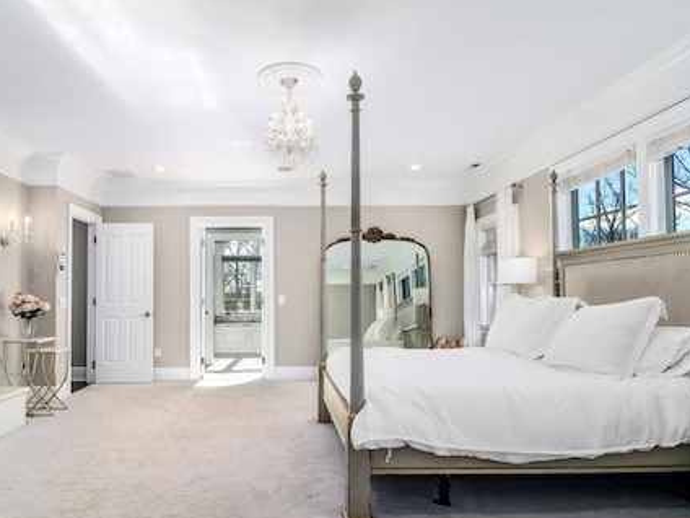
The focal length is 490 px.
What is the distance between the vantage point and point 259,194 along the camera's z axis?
248 inches

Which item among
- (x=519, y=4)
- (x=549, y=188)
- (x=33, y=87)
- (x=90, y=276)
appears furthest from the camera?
(x=90, y=276)

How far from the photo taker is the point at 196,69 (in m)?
3.06

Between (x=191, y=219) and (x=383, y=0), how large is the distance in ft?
14.2

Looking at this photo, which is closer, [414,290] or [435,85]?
[435,85]

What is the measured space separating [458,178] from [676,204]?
309cm

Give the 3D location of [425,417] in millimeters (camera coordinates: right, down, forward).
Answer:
(368, 751, 2315)

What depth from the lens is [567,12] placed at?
2.76 metres

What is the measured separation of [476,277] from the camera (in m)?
6.33

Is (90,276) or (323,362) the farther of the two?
(90,276)

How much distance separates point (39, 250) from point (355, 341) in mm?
4060

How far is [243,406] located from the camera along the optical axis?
4545mm

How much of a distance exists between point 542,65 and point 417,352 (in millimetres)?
2136

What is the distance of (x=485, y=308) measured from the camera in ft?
20.2

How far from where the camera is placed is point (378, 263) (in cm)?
661

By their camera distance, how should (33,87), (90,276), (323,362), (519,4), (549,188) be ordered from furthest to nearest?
(90,276)
(549,188)
(323,362)
(33,87)
(519,4)

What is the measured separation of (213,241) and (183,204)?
2043mm

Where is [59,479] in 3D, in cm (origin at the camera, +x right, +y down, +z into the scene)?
(-167, 129, 257)

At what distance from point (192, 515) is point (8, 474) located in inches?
52.8

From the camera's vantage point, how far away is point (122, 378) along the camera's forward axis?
567 centimetres

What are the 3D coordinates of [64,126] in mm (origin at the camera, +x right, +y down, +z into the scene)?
(-2398, -1132, 3942)

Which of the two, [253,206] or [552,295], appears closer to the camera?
[552,295]

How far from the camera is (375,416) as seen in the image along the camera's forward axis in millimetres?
2281
